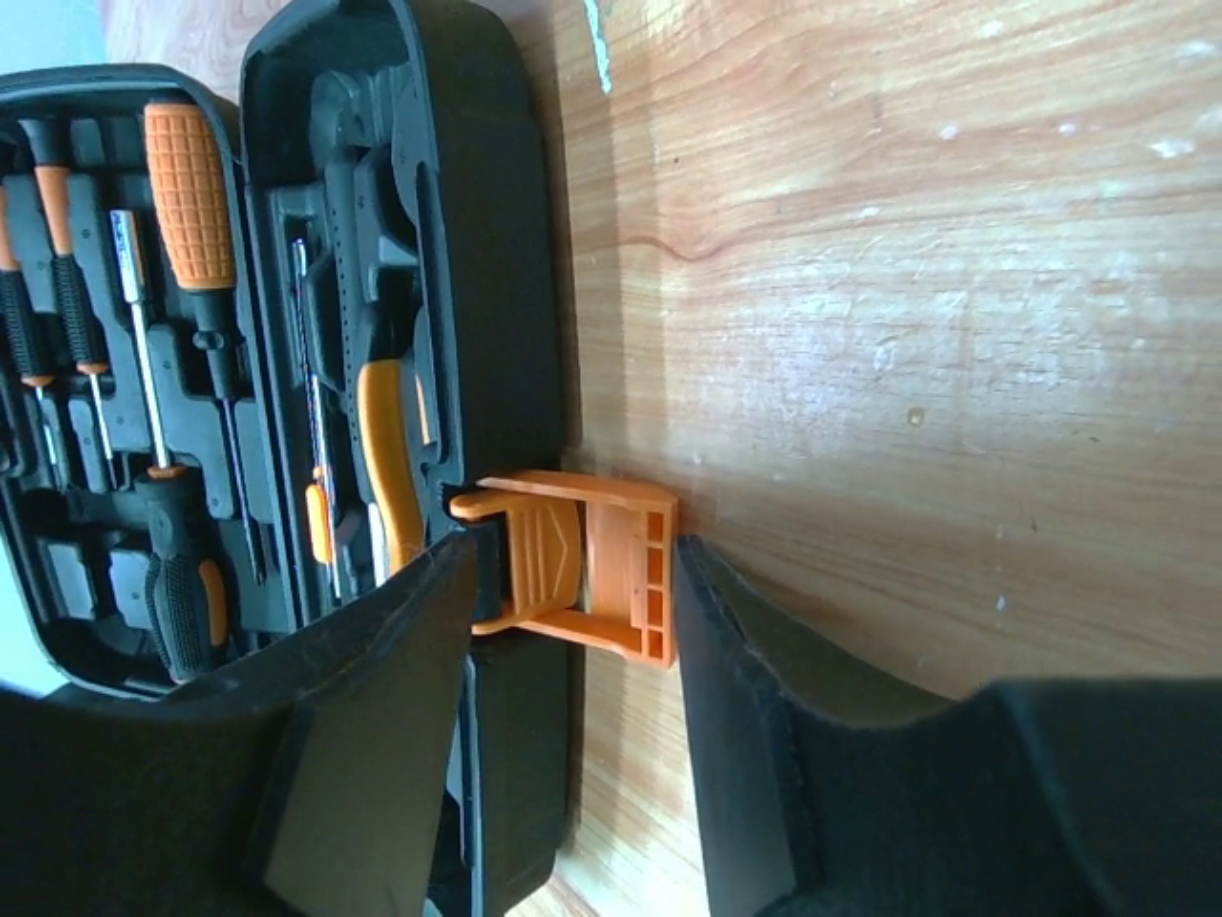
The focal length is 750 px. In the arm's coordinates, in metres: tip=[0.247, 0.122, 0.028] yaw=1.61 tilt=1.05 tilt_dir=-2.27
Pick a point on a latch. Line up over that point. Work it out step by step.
Latch: pixel (594, 572)
Spot straight below the gripper: (613, 540)
Gap right in the image ≈ -0.005 m
Gap up in the image ≈ -0.009 m
Image right, in the arm's axes = (cos(yaw), sin(yaw)) = (cos(1.61), sin(1.61)) = (-0.039, 0.999)
Image up, in the arm's axes = (-sin(yaw), cos(yaw)) = (-0.999, -0.039)
Move = gap right × image right + gap up × image up = -0.005 × (-0.039, 0.999) + (-0.009) × (-0.999, -0.039) = (0.009, -0.005) m
New position = tip + move = (0.247, 0.122) + (0.009, -0.005) = (0.256, 0.117) m
Length of the move = √(0.009² + (-0.005)²) = 0.010 m
Lined up to begin with (within 0.02 m)? 0.010 < 0.02, so yes
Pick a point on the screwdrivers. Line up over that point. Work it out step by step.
Screwdrivers: pixel (186, 184)
Spot straight below the gripper: (613, 540)
Gap right in the image ≈ -0.145 m
Gap up in the image ≈ 0.080 m
Image right, in the arm's axes = (cos(yaw), sin(yaw)) = (cos(1.61), sin(1.61)) = (-0.039, 0.999)
Image up, in the arm's axes = (-sin(yaw), cos(yaw)) = (-0.999, -0.039)
Move = gap right × image right + gap up × image up = -0.145 × (-0.039, 0.999) + 0.080 × (-0.999, -0.039) = (-0.074, -0.148) m
New position = tip + move = (0.247, 0.122) + (-0.074, -0.148) = (0.173, -0.026) m
Length of the move = √((-0.074)² + (-0.148)²) = 0.165 m
Lined up to begin with (within 0.02 m)? 0.165 ≥ 0.02, so no
